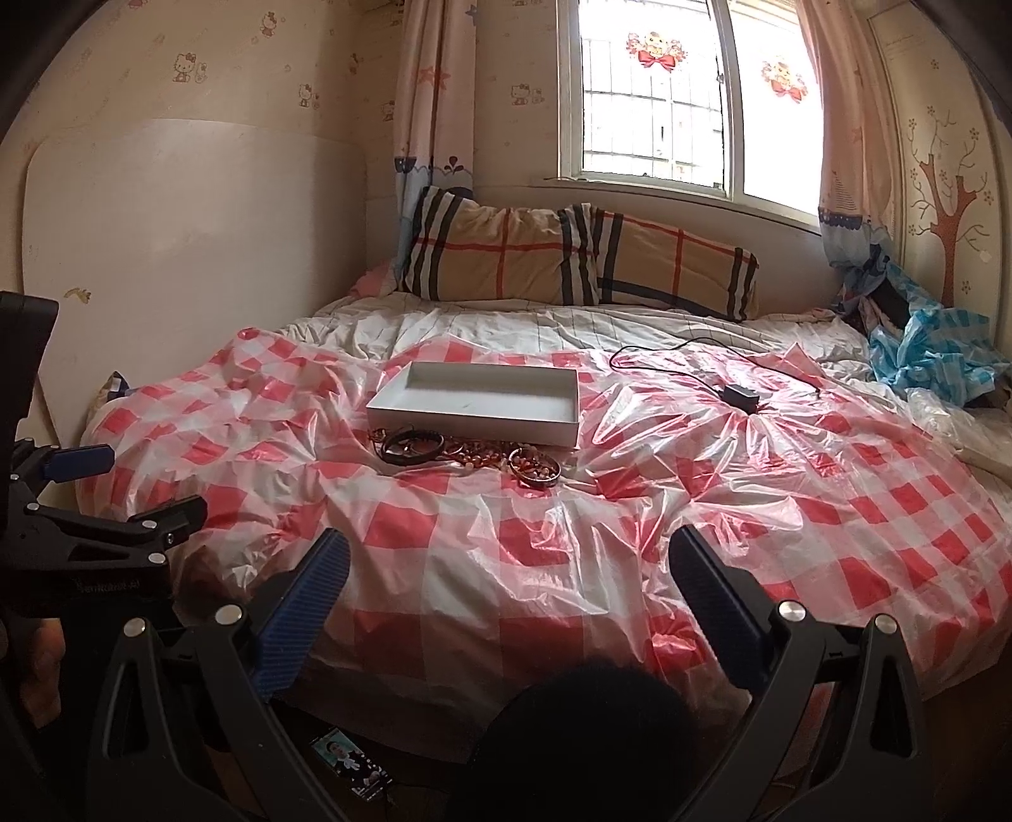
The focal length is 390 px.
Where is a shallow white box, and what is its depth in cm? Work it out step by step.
Location: (522, 403)
Edges: (380, 390), (578, 409)
Size in the image = √((578 - 380)² + (409 - 390)²) = 199 px
Actual size ≈ 30.7 cm
Distance = focal length × actual size / size in the image = 390 × 30.7 / 199 = 60.2 cm
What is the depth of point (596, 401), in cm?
59.1
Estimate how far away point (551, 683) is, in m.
0.215
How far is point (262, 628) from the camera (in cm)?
6.3
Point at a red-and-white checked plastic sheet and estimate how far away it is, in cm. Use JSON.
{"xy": [482, 583], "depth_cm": 26.3}
